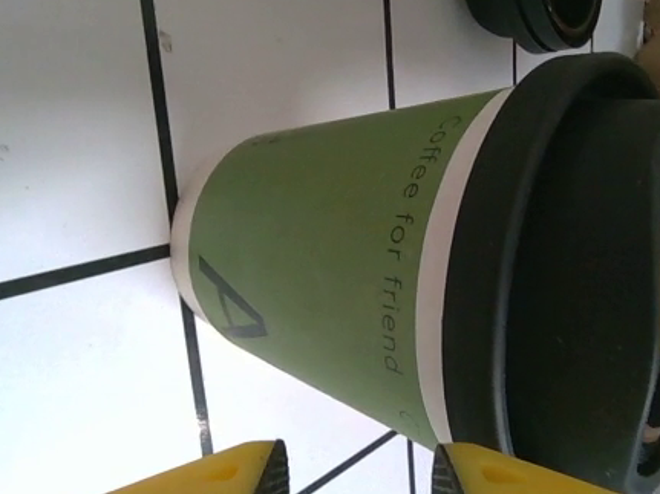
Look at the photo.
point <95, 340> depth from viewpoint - 158 mm.
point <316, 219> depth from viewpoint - 120 mm.
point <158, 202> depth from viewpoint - 167 mm.
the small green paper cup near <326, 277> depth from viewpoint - 116 mm.
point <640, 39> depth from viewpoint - 426 mm.
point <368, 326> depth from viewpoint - 108 mm.
